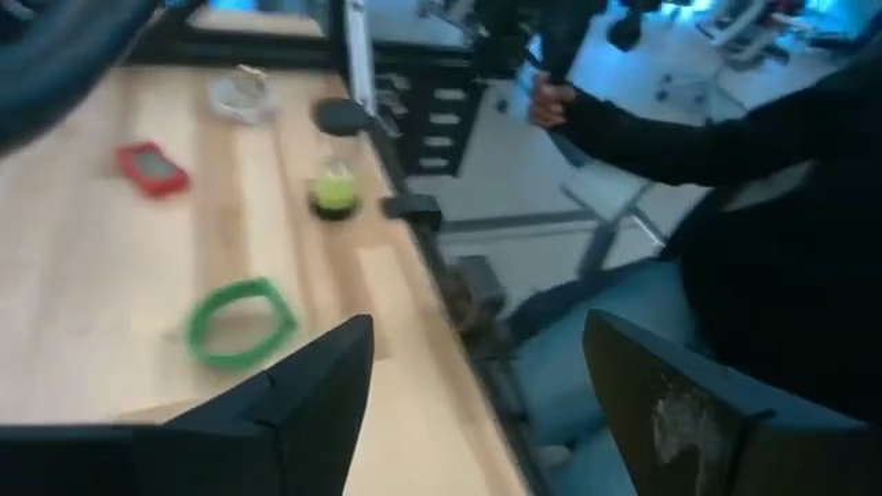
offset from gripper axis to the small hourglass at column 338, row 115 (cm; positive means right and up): -9.6, 3.7
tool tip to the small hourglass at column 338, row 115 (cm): 29.7
